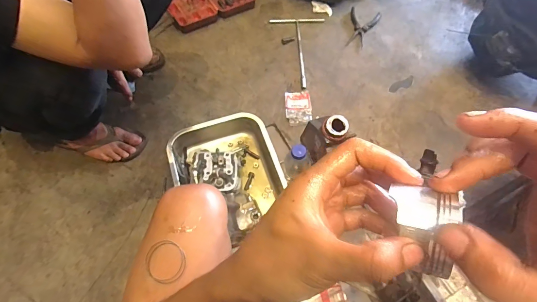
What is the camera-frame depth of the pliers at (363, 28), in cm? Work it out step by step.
Edges: (354, 6), (347, 46)
True span across the view ~ 14.1 cm
Apparent span = sqrt((354 - 347)**2 + (46 - 6)**2) = 41 px
Focal length ~ 300 px
Depth = focal length * true span / apparent span = 300 * 14.1 / 41 = 103.2 cm
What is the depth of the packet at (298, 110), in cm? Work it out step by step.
Edges: (297, 92), (297, 125)
True span across the view ~ 9.8 cm
Apparent span = 125 - 92 = 33 px
Depth = focal length * true span / apparent span = 300 * 9.8 / 33 = 89.1 cm
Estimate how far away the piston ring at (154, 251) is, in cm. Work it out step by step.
Edges: (165, 239), (165, 284)
True span across the view ~ 5.8 cm
Apparent span = 284 - 239 = 45 px
Depth = focal length * true span / apparent span = 300 * 5.8 / 45 = 38.7 cm
